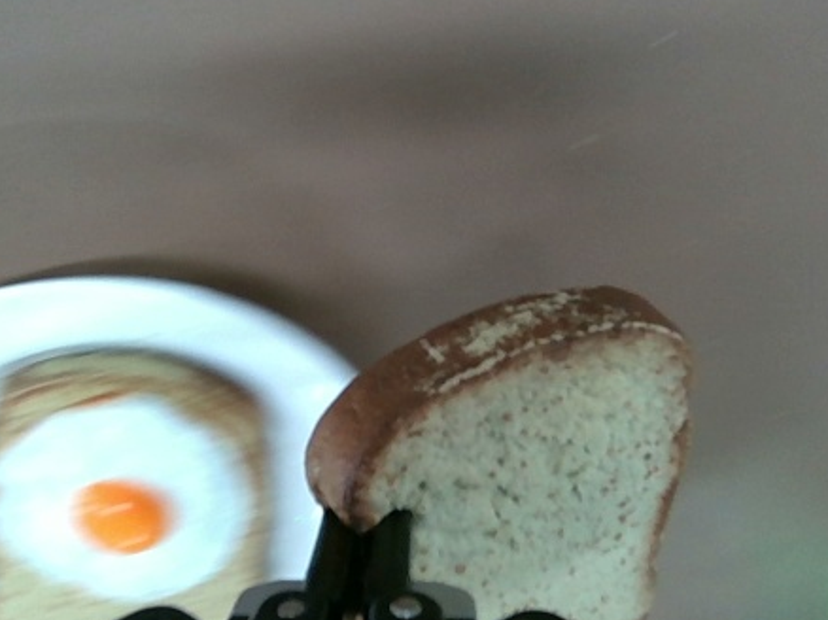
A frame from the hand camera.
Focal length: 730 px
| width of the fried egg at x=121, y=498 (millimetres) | 97 |
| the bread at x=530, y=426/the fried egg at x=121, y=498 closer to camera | bread |
